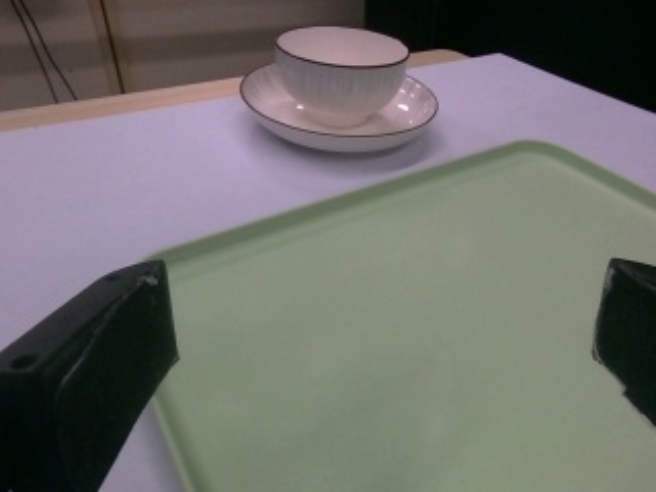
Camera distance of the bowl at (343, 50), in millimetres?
419 millimetres

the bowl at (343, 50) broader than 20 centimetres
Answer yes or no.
no

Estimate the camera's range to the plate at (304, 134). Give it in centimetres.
34.5 centimetres

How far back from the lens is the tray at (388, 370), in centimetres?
21.3 centimetres

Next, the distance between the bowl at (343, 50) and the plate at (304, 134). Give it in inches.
5.0 inches

